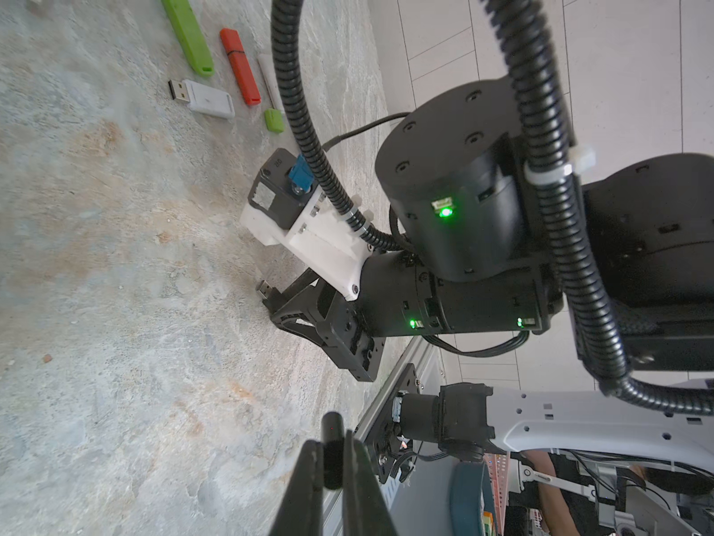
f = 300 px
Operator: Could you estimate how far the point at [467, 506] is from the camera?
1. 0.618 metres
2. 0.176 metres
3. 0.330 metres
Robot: 1.
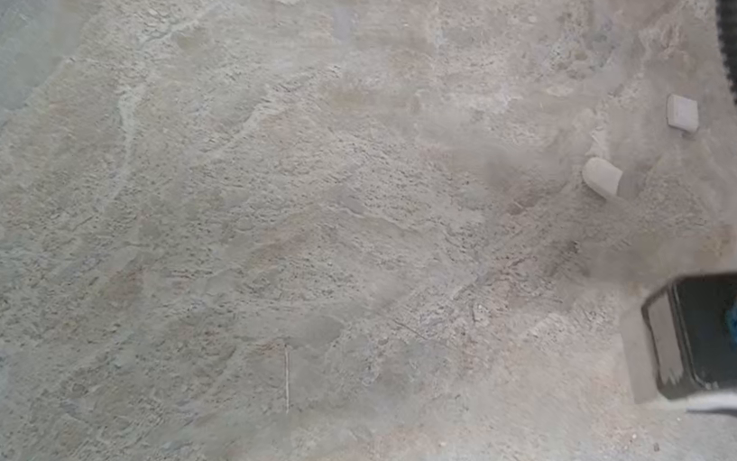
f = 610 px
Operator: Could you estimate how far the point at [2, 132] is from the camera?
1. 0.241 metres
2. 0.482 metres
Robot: 1.
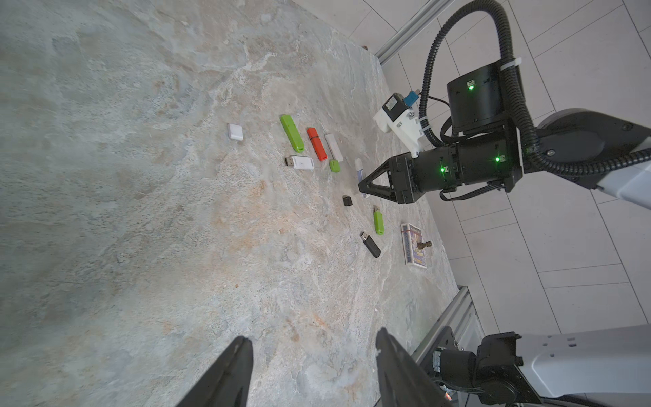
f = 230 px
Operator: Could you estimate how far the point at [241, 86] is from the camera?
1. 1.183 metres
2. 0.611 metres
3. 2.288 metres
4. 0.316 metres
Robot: 4.
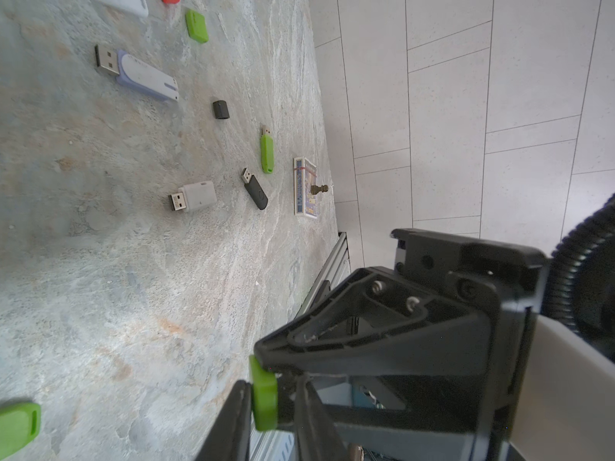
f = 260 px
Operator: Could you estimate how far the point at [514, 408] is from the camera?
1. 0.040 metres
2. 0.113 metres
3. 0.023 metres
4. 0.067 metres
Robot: 2.
